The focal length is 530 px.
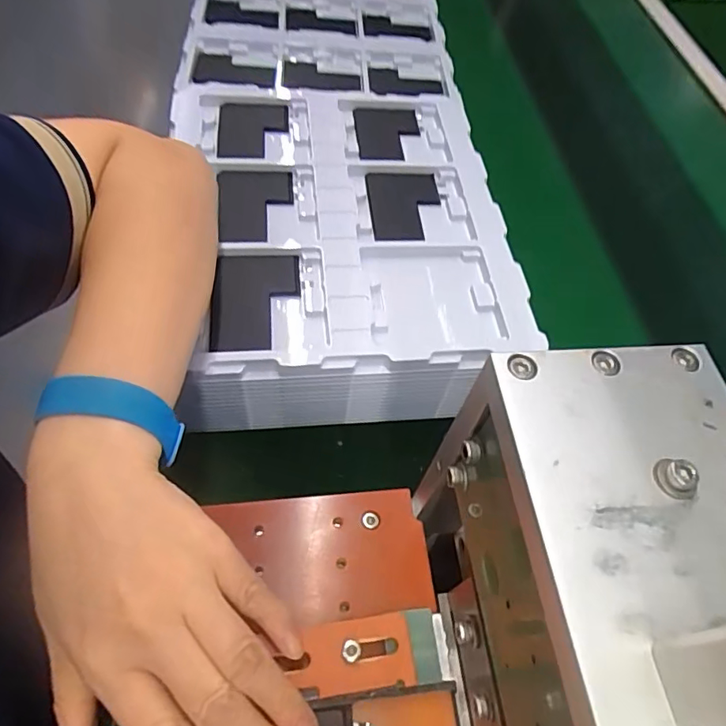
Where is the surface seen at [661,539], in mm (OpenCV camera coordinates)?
(83, 49, 145)

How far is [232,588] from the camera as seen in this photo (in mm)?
222

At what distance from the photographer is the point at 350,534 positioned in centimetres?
27.2

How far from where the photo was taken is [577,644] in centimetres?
12.8

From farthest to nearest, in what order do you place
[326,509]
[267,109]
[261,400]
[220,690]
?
[267,109], [261,400], [326,509], [220,690]

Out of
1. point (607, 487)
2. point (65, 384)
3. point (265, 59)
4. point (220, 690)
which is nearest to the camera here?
point (607, 487)

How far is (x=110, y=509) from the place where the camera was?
22.0 centimetres

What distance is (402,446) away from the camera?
434mm

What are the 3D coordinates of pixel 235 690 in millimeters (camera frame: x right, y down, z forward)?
(-49, 125, 204)

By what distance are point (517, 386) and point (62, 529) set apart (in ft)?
0.614

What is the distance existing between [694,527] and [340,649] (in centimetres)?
15.4

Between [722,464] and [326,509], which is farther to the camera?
[326,509]

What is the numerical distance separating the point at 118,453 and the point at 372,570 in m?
0.132

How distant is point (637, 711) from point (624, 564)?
0.109 feet

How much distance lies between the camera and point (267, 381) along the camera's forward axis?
0.363m

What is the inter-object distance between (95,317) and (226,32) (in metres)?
0.510

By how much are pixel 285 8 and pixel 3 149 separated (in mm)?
595

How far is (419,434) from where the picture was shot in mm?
433

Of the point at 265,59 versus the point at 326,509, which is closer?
the point at 326,509

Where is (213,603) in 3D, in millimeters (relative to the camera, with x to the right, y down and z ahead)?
(-59, 95, 211)

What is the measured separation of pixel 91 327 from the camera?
1.057 ft

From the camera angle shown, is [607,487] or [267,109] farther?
[267,109]

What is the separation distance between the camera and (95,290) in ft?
1.019
